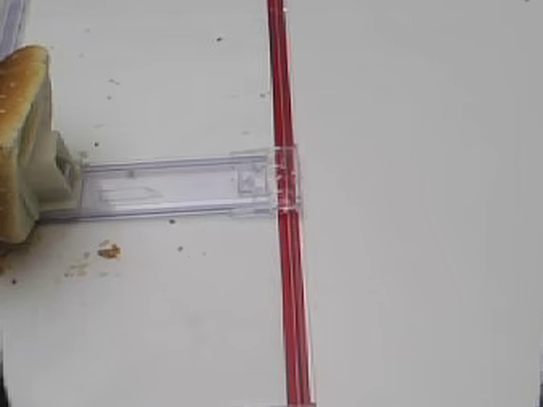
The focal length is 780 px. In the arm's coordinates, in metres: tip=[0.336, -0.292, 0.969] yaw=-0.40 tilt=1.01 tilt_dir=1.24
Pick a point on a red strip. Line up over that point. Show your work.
Red strip: at (296, 333)
Going straight down, the gripper lands: below the picture
Gap right in the picture: about -0.009 m
Gap up in the picture: about 0.101 m
Picture right, in the arm's axes = (cos(yaw), sin(yaw)) = (cos(-0.40), sin(-0.40)) = (0.921, -0.389)
Picture up, in the arm's axes = (-sin(yaw), cos(yaw)) = (0.389, 0.921)
Move = gap right * picture right + gap up * picture up = -0.009 * (0.921, -0.389) + 0.101 * (0.389, 0.921) = (0.031, 0.097) m
Goal = tip + move = (0.336, -0.292) + (0.031, 0.097) = (0.367, -0.195) m
Distance to move = sqrt(0.031^2 + 0.097^2) = 0.102 m
Lined up before the move (within 0.02 m)? 0.102 >= 0.02, so no
